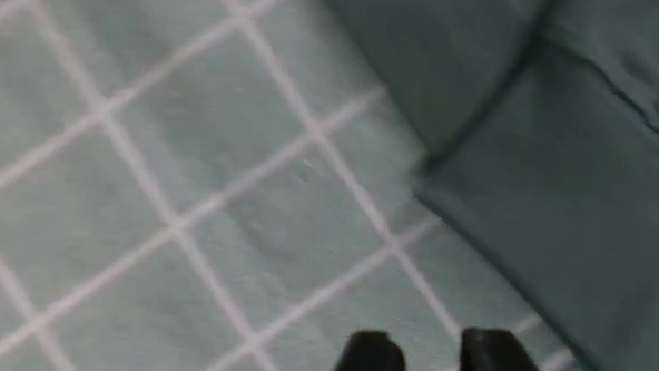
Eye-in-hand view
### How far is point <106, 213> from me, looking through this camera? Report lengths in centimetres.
It's 27.9 cm away.

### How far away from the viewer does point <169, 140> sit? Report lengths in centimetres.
About 27.7 cm.

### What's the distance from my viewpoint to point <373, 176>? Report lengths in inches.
I'd estimate 10.7 in.

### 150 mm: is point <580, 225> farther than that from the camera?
yes

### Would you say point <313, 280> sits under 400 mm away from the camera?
yes

